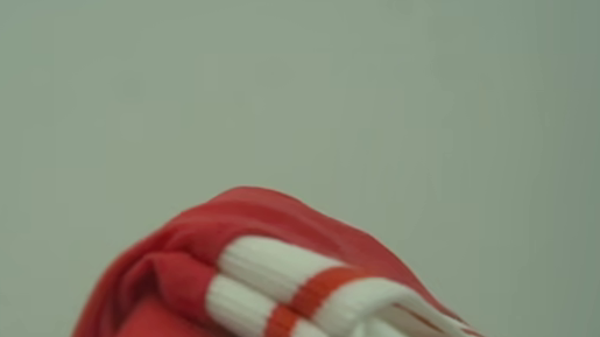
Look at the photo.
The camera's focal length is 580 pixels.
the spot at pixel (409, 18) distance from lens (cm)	53
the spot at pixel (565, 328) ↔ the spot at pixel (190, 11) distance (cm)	44
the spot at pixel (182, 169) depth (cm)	52
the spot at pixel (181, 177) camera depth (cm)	52
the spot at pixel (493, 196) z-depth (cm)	52
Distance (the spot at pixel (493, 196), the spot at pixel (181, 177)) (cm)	28
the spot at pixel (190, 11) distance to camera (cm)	53
